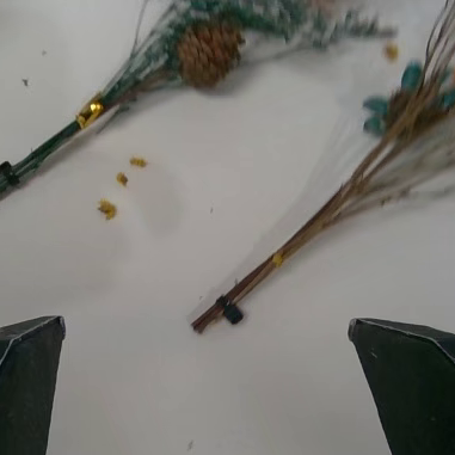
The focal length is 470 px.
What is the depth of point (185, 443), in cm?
21.5
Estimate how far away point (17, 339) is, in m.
0.079
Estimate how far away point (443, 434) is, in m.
0.074
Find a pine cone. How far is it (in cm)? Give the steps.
Position in the image: (209, 44)
Edges: (178, 57), (239, 49)
Apparent size = √((239 - 178)² + (57 - 49)²) = 62 px
True size ≈ 3.6 cm
Depth = focal length · true size / apparent size = 470 · 3.6 / 62 = 27.3 cm
